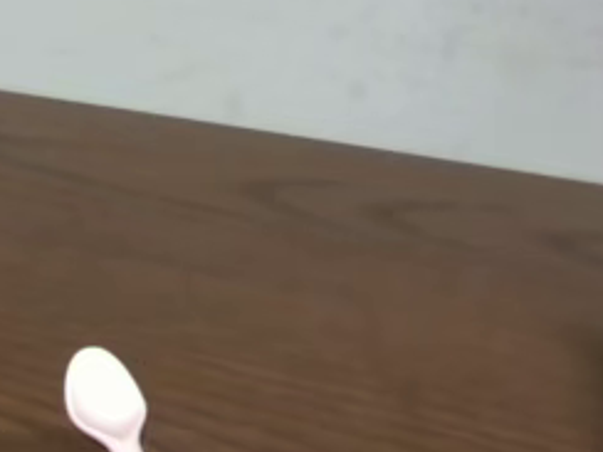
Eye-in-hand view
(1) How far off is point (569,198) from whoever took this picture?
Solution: Estimated at 23.9 in.
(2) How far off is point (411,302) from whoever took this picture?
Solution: Estimated at 17.9 in.
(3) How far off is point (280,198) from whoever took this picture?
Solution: Estimated at 21.0 in.
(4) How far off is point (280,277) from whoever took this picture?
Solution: Estimated at 17.8 in.
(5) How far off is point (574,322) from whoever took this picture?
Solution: Estimated at 18.4 in.
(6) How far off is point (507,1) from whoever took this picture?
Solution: Estimated at 22.5 in.
